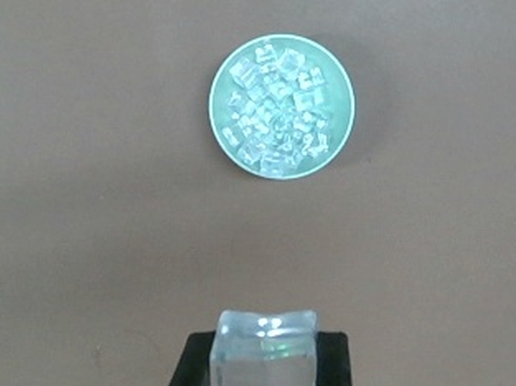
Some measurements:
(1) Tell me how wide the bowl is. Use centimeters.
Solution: 13.5 cm
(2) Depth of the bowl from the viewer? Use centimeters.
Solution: 60.6 cm
